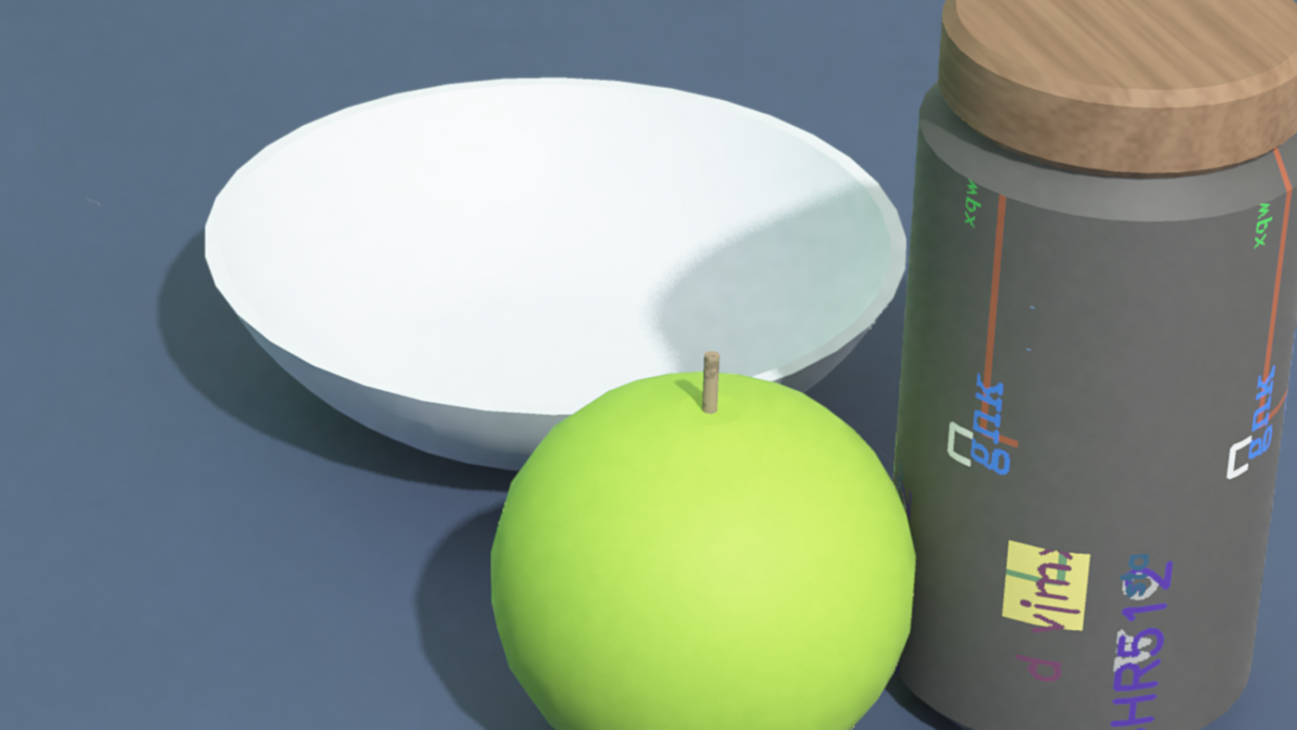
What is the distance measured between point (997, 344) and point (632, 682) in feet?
0.256

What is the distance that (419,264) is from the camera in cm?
75.2

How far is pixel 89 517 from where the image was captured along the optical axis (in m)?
0.683

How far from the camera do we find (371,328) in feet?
2.410

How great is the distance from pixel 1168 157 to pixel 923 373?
0.061m

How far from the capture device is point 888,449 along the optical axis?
71.1 cm

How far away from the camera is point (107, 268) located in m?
0.764

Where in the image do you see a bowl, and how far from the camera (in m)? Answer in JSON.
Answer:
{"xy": [546, 254], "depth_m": 0.760}

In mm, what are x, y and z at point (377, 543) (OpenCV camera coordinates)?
(-49, 32, 678)

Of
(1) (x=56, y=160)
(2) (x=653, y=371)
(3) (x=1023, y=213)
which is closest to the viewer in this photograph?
(3) (x=1023, y=213)

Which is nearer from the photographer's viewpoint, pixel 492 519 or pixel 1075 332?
pixel 1075 332

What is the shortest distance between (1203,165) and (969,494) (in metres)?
0.070

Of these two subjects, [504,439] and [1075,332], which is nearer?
[1075,332]

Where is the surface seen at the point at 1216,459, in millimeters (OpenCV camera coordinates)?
(90, 15, 595)

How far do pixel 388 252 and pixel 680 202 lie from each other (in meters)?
0.060

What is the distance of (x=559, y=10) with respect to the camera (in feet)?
2.872

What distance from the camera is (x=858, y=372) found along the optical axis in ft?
2.412

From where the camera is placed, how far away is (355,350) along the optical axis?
2.382 ft
